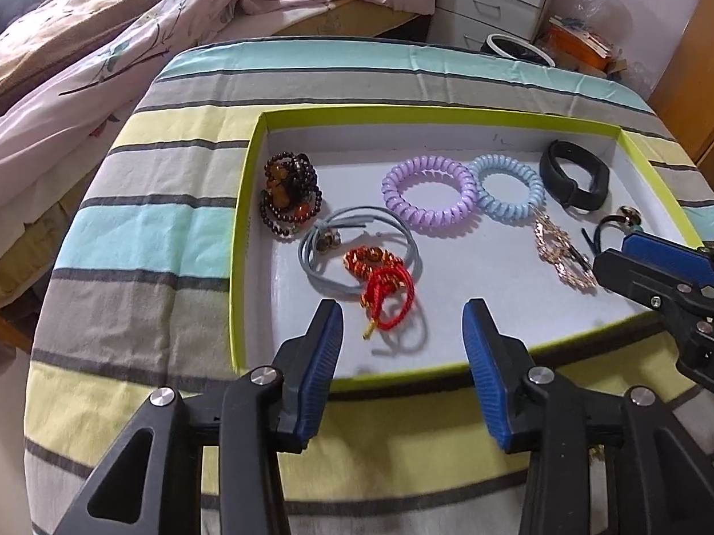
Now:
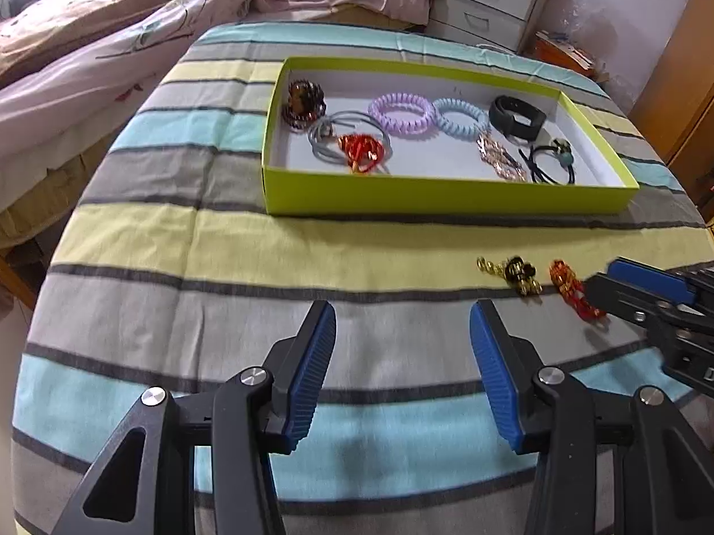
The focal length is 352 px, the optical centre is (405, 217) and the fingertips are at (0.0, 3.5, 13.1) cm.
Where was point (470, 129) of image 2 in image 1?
[524, 209]
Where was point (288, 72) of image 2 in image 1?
[266, 134]
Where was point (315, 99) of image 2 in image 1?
[305, 186]
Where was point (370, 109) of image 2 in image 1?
[386, 192]
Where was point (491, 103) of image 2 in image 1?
[542, 153]
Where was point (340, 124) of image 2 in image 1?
[344, 227]
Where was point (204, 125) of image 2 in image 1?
[158, 232]
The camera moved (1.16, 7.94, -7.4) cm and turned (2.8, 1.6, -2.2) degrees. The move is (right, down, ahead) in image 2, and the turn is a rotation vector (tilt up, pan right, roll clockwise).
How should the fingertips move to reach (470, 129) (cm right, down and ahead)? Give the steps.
Match in image 1: (524, 209)
Lens distortion: small
Without the rotation = (524, 209) rotated by (-2.8, -1.6, 2.2) degrees = (513, 231)
Parallax in y = 231 - 129 = 102 px
Pixels from centre = 231 - 217 = 14 px
Depth = (focal length · move down - pixels from centre · move ahead) / parallax = (352 · 7.94 - 14 · (-7.4)) / 102 = (2794.88 - (-103.6)) / 102 = 2898.48 / 102 = 28.4 cm
Right of the camera ≈ 5.4 cm
Down from the camera ≈ -7.3 cm
Offset = (right, down, depth) - fingertips = (5.4, -7.3, 28.4) - (0.0, 3.5, 13.1) = (5.4, -10.8, 15.3) cm
Would the fingertips close on that exact spot? no
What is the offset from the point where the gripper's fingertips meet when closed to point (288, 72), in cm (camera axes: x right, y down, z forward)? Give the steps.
Match in image 1: (266, 134)
Lens distortion: too large to triangulate
Depth ≈ 26.7 cm
Right of the camera ≈ -9.8 cm
Down from the camera ≈ -12.2 cm
Offset = (right, down, depth) - fingertips = (-9.8, -12.2, 26.7) - (0.0, 3.5, 13.1) = (-9.8, -15.7, 13.6) cm
Would the fingertips close on that exact spot? no
